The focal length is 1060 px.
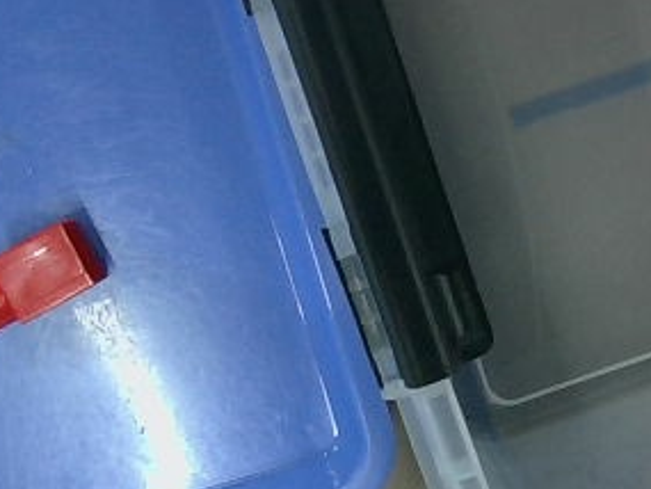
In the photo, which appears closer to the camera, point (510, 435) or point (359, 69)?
point (359, 69)

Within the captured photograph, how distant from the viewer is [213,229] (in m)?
0.491

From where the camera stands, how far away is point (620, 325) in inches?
19.75

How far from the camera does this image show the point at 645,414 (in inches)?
19.73

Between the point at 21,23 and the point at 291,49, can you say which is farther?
the point at 21,23

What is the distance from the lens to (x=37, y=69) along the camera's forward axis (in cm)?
48.1

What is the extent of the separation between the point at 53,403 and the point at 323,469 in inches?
5.19

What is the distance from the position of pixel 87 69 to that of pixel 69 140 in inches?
1.30

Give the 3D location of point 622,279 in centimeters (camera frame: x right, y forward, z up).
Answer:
(13.9, 50.0, -1.7)

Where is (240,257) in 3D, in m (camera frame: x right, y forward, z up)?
(-0.039, 0.493, -0.006)

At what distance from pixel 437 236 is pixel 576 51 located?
0.199m

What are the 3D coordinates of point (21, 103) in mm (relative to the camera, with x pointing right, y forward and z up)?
(-138, 482, 63)

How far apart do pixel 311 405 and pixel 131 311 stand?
9.6cm

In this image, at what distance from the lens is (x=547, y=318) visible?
1.641 feet

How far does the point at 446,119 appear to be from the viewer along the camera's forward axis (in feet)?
1.605

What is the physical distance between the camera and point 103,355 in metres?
0.494

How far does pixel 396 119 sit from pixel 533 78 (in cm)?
18.5

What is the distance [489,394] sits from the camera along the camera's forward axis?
0.503m

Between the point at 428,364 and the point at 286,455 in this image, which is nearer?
the point at 428,364

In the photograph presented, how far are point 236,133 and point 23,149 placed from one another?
0.097 metres

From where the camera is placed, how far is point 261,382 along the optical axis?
0.499m
